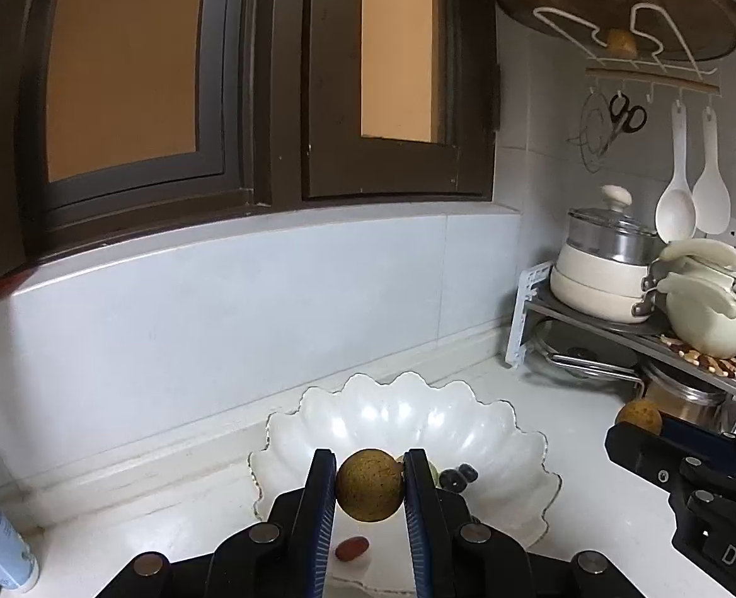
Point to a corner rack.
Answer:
(x=644, y=337)
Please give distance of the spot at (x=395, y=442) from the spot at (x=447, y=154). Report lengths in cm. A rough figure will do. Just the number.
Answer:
42
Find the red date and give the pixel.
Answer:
(x=353, y=548)
